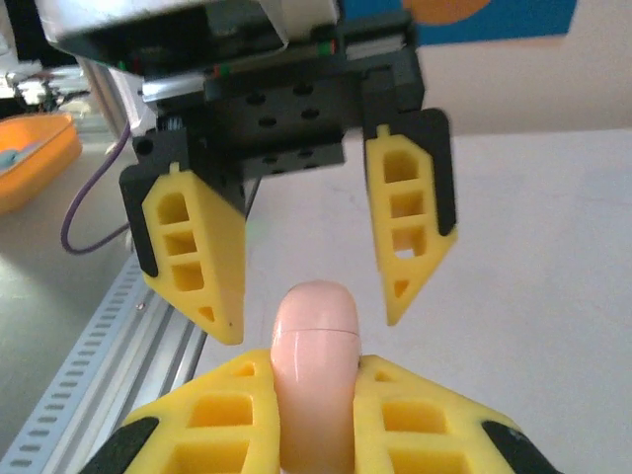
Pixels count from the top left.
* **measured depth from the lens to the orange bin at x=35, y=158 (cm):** 60
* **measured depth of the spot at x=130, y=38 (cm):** 8
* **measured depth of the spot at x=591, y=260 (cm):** 41
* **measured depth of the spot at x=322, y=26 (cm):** 13
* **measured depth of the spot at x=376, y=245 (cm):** 13
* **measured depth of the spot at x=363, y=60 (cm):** 12
